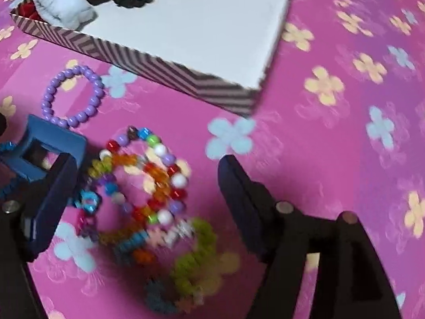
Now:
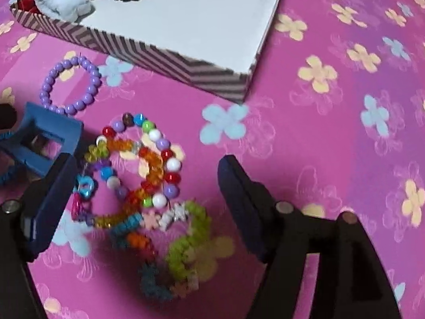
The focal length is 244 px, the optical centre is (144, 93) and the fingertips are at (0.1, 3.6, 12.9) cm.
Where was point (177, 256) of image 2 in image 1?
[183, 271]
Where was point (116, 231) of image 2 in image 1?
[121, 247]
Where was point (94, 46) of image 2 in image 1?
[97, 55]
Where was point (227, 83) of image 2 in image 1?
[234, 97]
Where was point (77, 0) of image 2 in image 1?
[79, 7]
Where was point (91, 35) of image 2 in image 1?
[94, 44]
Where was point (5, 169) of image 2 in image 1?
[6, 181]
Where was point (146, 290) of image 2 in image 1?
[152, 305]
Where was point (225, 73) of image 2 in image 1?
[234, 88]
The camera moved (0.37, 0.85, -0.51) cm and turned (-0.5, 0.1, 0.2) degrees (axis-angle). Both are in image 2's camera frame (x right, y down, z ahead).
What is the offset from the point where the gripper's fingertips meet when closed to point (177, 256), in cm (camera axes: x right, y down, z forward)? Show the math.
Same point in image 1: (183, 271)
Lens distortion: too large to triangulate
Depth by eye ≈ 12.5 cm
Right of the camera ≈ 2.0 cm
Down from the camera ≈ 10.0 cm
From the fingertips = (right, down, depth) − fingertips = (2.0, 10.0, 12.5) − (0.1, 3.6, 12.9) = (1.9, 6.4, -0.4) cm
If I closed now, would that point be between the fingertips? no
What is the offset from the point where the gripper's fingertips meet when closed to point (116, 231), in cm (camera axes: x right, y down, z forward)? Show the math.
Same point in image 1: (121, 247)
Lens distortion: too large to triangulate
Depth by eye ≈ 13.2 cm
Right of the camera ≈ -1.7 cm
Down from the camera ≈ 8.4 cm
From the fingertips = (right, down, depth) − fingertips = (-1.7, 8.4, 13.2) − (0.1, 3.6, 12.9) = (-1.8, 4.8, 0.3) cm
If I closed now, would that point be between the fingertips? no
